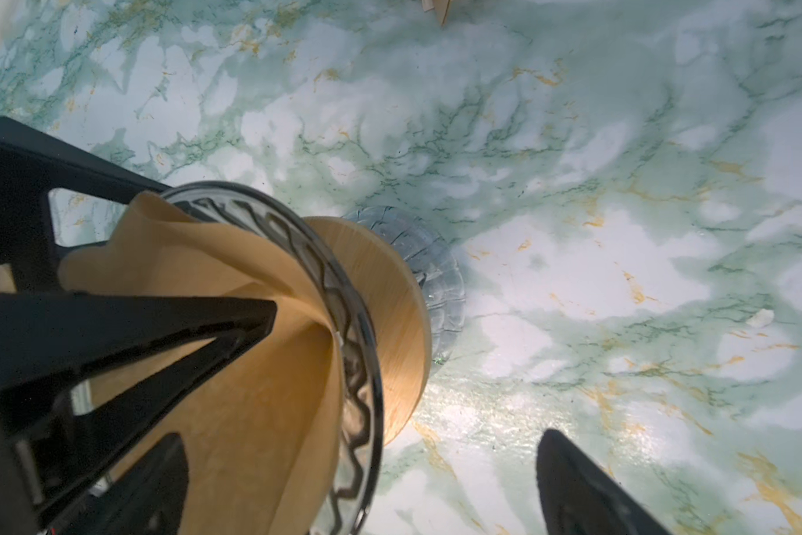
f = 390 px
- hmm, the coffee filter located at (253, 434)... left of my hand or right?
= left
- Teleop check: in the wrist view, should I jog up or down to line up with the dripper located at (364, 392), and how far in millimeters?
= 13 up
- What's the depth to the dripper located at (364, 392) in millimeters? Number only.
= 93
- How much lateral travel brings the tool tip in line with the dripper located at (364, 392) in millimeters?
= 2 to the right
- Report the distance the coffee filter located at (253, 434) lies ahead of the fingertips along the gripper's heading. [millimeters] Number only.
= 31
